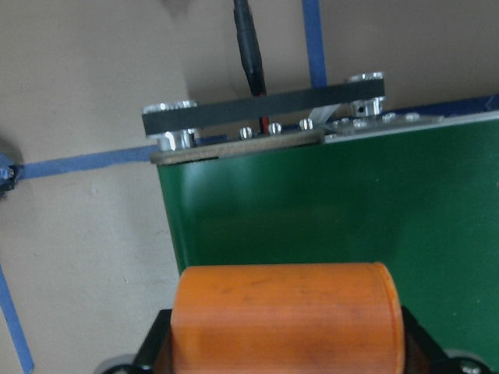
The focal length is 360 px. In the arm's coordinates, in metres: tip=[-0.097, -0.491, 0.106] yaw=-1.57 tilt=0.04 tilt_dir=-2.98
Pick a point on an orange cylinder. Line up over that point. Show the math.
Orange cylinder: at (317, 319)
Where the gripper would land: (279, 317)
Error right in the picture ~ 0.012 m
Error up in the picture ~ 0.014 m
Picture right, in the arm's axes = (cos(yaw), sin(yaw)) = (cos(-1.57), sin(-1.57)) = (0.001, -1.000)
Picture up, in the arm's axes = (-sin(yaw), cos(yaw)) = (1.000, 0.001)
Move = error right * picture right + error up * picture up = 0.012 * (0.001, -1.000) + 0.014 * (1.000, 0.001) = (0.014, -0.012) m
Target = tip + move = (-0.097, -0.491) + (0.014, -0.012) = (-0.083, -0.503) m
Length of the move = sqrt(0.014**2 + (-0.012)**2) = 0.018 m
Already lined up (within 0.02 m)? 0.018 < 0.02, so yes
